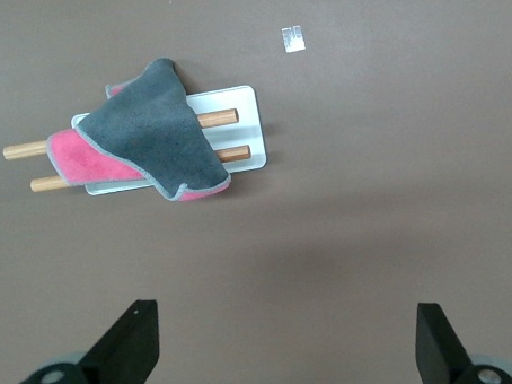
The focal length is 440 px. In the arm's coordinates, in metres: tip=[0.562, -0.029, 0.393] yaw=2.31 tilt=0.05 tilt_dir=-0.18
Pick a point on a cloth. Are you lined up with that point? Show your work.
Cloth: pixel (156, 134)
Going straight down, the gripper lands at: (322, 155)
Error right in the picture ≈ -0.159 m
Error up in the picture ≈ 0.044 m
Picture right, in the arm's axes = (cos(yaw), sin(yaw)) = (cos(2.31), sin(2.31)) = (-0.674, 0.739)
Picture up, in the arm's axes = (-sin(yaw), cos(yaw)) = (-0.739, -0.674)
Move = error right × picture right + error up × picture up = -0.159 × (-0.674, 0.739) + 0.044 × (-0.739, -0.674) = (0.075, -0.147) m
Target = tip + move = (0.562, -0.029) + (0.075, -0.147) = (0.637, -0.176) m
Distance to move = √(0.075² + (-0.147)²) = 0.165 m
Lined up (within 0.02 m)? 0.165 ≥ 0.02, so no
